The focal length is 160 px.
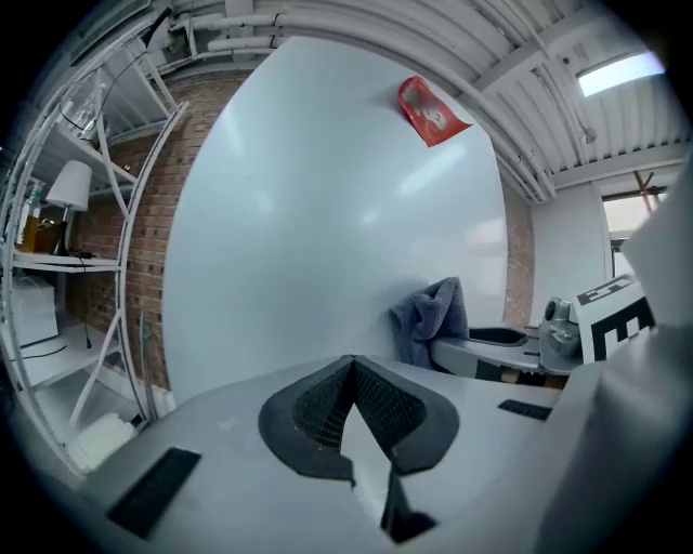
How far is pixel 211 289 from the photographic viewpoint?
114mm

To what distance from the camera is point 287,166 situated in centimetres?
13.2

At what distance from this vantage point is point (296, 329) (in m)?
0.137

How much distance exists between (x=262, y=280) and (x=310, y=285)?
41mm

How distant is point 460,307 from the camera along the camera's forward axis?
5.22 inches

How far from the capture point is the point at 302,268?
5.46 inches

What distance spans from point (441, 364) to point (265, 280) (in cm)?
17.1

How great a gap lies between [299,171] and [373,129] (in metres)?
0.111

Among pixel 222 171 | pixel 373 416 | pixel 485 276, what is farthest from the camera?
pixel 485 276

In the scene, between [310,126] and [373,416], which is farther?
[310,126]

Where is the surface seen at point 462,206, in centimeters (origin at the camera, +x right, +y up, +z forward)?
(16.7, 10.5, 20.7)

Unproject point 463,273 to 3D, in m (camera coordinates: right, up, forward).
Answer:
(0.162, 0.004, 0.209)

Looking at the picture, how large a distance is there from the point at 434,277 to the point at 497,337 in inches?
3.86

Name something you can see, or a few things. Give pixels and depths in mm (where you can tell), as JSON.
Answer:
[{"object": "fridge wall", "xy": [303, 215], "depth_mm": 138}, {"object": "cloth", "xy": [430, 317]}]

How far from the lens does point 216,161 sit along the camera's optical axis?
4.33 inches

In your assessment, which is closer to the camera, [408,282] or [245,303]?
[245,303]

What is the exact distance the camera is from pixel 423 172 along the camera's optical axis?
181mm

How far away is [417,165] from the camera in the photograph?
0.178 metres
